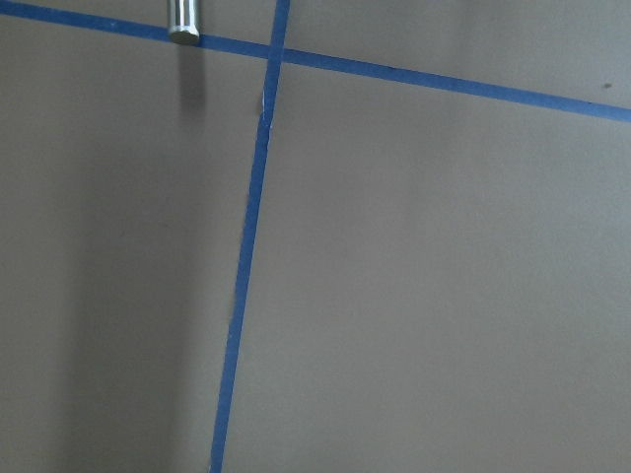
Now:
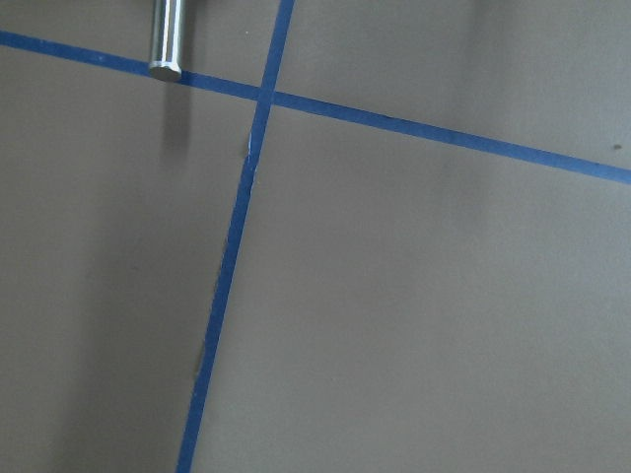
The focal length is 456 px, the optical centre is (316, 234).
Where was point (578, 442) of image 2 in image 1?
[573, 357]
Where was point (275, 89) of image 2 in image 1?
[284, 46]
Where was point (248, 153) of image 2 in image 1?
[263, 110]
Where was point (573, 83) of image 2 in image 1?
[566, 25]
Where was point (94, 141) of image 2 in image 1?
[114, 107]
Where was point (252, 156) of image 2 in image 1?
[267, 113]
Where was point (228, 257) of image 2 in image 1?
[250, 210]
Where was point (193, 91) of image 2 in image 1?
[205, 52]
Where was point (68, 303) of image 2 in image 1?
[106, 261]
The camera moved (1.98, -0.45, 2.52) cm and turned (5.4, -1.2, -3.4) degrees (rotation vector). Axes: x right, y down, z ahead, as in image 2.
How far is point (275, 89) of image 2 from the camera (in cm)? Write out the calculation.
In image 1: (284, 46)
Lens distortion: small
Corrected for the turn = (284, 46) rotated by (-5.4, 1.2, 3.4) degrees = (304, 93)
Parallax in x = 304 - 275 = 29 px
Pixels from centre = 304 - 316 = -12 px
Depth = (focal length * move right - pixels from centre * move ahead) / parallax = (456 * 1.98 - (-12) * 2.52) / 29 = (902.88 - (-30.24)) / 29 = 933.12 / 29 = 32.2 cm
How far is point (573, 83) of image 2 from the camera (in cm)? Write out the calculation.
In image 1: (566, 25)
Lens distortion: small
Corrected for the turn = (566, 25) rotated by (-5.4, 1.2, 3.4) degrees = (580, 88)
Parallax in x = 580 - 573 = 7 px, too small to triangulate
Depth by eye ~ 33.4 cm
